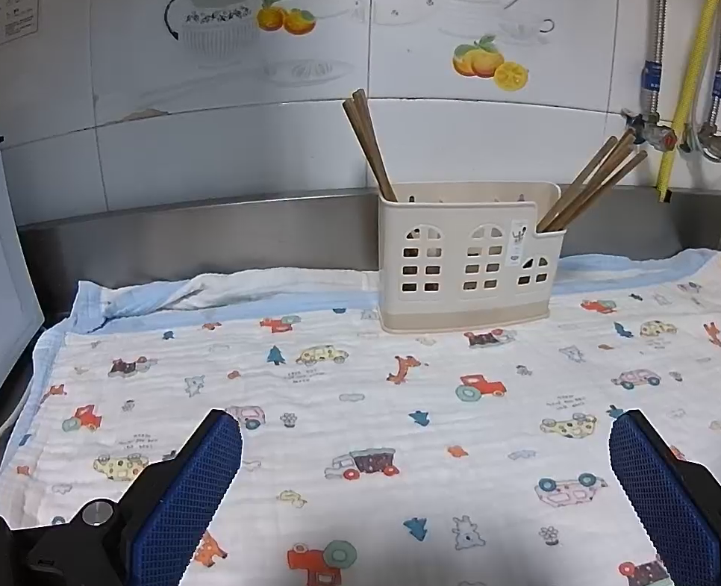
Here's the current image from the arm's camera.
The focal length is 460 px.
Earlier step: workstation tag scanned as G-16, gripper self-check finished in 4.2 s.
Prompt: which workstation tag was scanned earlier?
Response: The scanned workstation tag was G-16.

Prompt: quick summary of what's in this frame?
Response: A two-jaw gripper is over a cloth printed with vehicles and animals, with a plastic holder of wooden chopsticks standing against a tiled wall.

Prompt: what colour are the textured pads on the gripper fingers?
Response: dark blue

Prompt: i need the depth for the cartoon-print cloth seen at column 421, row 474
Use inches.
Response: 12.5 in

